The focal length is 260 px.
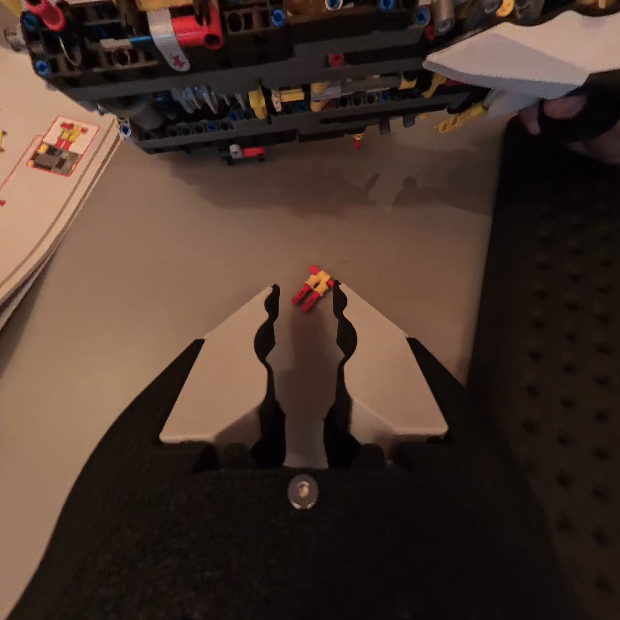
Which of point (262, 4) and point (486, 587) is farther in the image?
point (262, 4)

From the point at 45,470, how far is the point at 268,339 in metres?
0.151

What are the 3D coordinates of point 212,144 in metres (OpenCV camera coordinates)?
(-0.065, -0.111, 0.174)

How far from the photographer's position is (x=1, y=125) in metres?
0.189

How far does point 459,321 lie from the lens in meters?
0.186

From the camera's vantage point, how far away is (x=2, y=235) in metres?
0.166

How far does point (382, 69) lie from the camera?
0.401 feet

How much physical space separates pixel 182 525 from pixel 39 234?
217 mm

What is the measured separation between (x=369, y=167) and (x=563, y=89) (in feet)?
0.392

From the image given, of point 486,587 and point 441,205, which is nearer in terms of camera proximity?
point 486,587

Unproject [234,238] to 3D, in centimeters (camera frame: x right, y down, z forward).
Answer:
(-5.4, -5.1, 18.6)

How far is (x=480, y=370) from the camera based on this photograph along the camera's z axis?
167 mm

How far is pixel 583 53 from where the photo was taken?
10.3 centimetres

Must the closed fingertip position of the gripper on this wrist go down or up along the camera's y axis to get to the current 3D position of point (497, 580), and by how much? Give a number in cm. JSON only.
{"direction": "down", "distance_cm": 5.6}

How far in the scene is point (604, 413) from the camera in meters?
0.158

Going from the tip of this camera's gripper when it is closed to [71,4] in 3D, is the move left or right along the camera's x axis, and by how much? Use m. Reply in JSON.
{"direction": "left", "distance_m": 0.086}

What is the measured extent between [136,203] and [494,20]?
0.715ft

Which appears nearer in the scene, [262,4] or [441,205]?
[262,4]

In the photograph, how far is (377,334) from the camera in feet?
0.316

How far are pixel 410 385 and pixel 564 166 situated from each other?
256mm

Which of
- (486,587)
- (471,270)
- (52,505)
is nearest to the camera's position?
(486,587)

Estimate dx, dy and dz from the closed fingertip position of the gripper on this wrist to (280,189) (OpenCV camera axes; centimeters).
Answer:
(-2.3, -7.8, 4.7)

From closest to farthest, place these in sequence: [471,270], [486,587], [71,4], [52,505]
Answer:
[486,587] < [71,4] < [52,505] < [471,270]

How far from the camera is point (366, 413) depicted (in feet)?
0.224

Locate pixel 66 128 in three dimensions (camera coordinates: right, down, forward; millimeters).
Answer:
(-182, -135, 194)

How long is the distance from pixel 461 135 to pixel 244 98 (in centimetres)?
20.0

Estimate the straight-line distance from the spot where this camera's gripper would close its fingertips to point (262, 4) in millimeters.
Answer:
115
